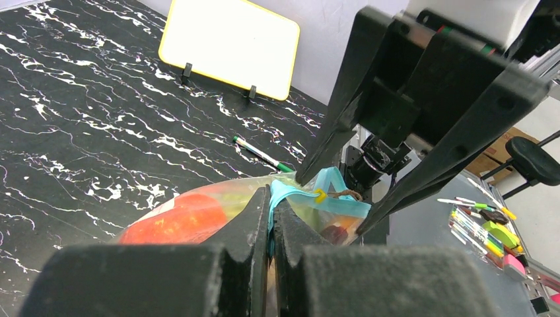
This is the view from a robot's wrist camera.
Measured from the camera, pixel (289, 100) is 74.2 cm away.
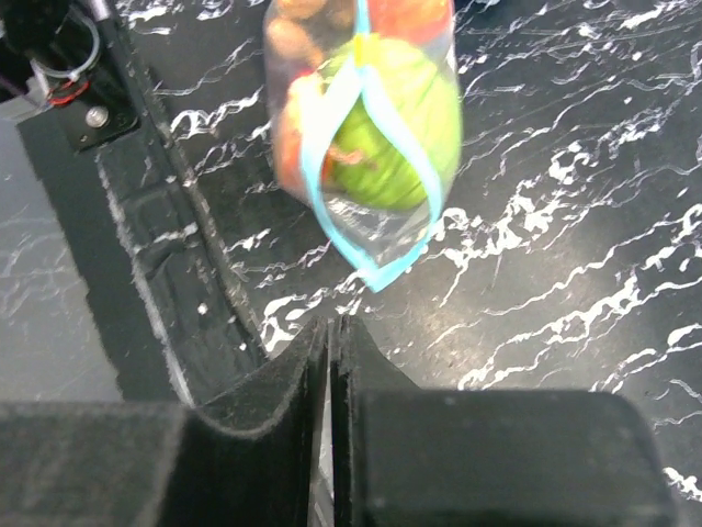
Measured from the camera, pixel (31, 339) is 43.0 cm away.
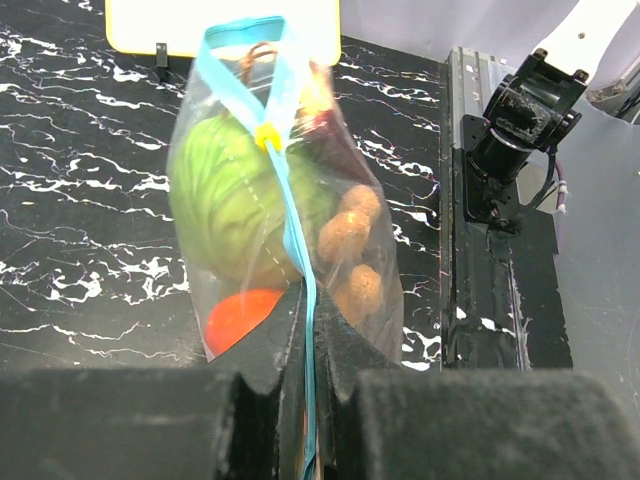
Measured from the camera, pixel (2, 183) is 41.0 cm away.
